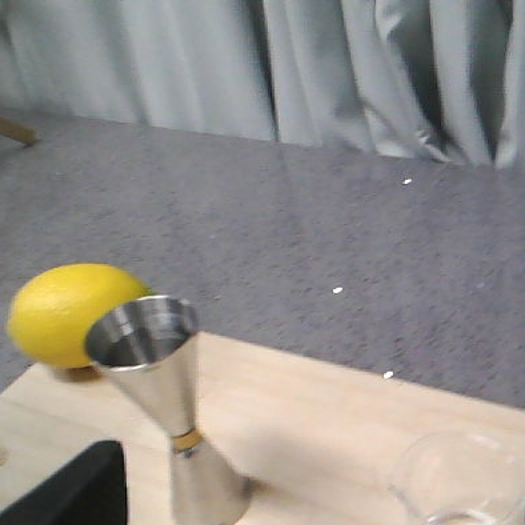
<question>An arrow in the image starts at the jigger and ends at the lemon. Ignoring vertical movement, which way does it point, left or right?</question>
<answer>left</answer>
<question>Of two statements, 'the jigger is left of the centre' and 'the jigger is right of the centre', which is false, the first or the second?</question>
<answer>the second</answer>
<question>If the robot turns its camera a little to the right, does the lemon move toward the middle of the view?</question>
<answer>no</answer>
